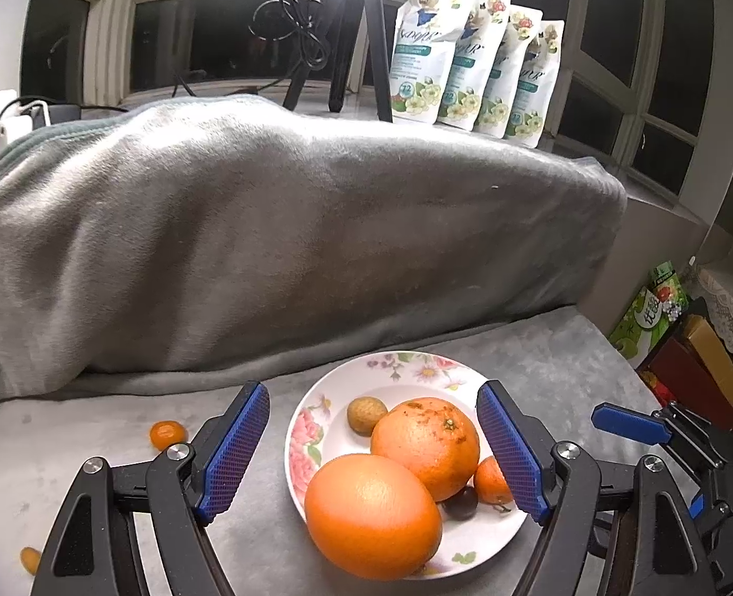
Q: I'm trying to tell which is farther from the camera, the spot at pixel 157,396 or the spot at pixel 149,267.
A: the spot at pixel 157,396
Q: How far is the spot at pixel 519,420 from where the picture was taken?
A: 86 mm
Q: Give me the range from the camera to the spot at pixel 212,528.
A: 158 mm
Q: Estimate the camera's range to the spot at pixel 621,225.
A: 368 mm
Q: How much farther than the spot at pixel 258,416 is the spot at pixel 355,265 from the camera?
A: 128 mm
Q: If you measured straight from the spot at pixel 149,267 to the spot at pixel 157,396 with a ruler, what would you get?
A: 125 mm
